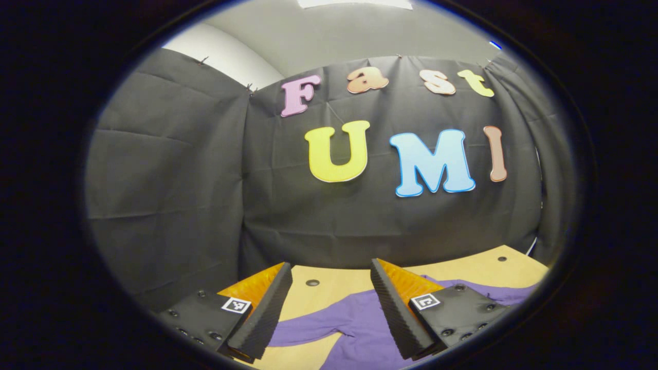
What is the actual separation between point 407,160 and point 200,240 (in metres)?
1.173

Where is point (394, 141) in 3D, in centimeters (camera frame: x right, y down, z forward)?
(31.6, -25.6, 71.7)

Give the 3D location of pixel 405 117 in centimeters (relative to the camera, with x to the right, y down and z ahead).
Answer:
(39.6, -41.5, 70.7)

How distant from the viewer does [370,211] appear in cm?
72.6

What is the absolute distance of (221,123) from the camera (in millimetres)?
916

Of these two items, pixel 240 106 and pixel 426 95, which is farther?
pixel 240 106

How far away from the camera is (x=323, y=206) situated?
809 mm

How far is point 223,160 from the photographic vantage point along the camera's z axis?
0.930 m

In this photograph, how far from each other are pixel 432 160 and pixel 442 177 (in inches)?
4.00

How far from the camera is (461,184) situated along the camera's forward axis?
22.47 inches

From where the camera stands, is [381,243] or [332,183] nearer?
[381,243]

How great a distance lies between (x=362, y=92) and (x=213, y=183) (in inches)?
43.47

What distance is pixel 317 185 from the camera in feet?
2.743

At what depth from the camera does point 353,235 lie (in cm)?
74.2

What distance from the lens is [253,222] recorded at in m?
0.968

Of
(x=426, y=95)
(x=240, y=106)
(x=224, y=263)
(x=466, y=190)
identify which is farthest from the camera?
(x=240, y=106)

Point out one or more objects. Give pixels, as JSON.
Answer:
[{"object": "garment", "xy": [354, 329]}]

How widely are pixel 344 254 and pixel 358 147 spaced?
0.600 m
